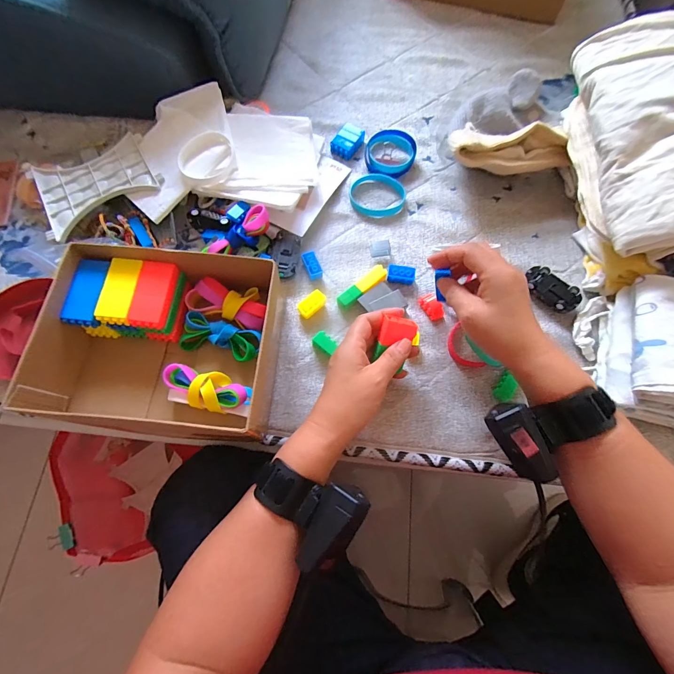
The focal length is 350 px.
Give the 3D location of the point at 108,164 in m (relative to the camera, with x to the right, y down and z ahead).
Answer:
(-0.286, -0.214, 0.450)

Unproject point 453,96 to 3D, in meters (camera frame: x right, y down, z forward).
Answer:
(0.175, -0.359, 0.543)

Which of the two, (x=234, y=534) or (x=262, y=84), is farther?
(x=262, y=84)

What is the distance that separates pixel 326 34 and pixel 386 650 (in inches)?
34.09

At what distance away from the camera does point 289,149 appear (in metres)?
0.46

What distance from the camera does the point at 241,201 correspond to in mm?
431

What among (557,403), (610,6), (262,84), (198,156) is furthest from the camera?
(610,6)

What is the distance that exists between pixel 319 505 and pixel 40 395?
0.28 metres

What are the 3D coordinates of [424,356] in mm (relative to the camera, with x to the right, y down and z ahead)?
(100, 23, 399)

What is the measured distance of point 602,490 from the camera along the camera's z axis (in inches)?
11.04

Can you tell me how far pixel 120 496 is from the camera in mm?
580

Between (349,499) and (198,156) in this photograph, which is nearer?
(349,499)

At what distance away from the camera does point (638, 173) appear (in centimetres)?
33.9

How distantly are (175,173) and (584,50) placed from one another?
48.5cm

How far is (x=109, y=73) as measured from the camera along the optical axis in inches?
18.32

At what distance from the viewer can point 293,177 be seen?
17.63 inches

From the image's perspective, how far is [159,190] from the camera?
43.2 cm

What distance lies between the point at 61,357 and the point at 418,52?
2.165 ft

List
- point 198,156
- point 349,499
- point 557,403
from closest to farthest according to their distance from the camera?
point 349,499 < point 557,403 < point 198,156

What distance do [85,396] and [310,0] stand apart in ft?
2.42

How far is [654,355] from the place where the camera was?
12.29 inches

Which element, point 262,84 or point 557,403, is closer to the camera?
point 557,403

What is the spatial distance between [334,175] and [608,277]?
0.35m
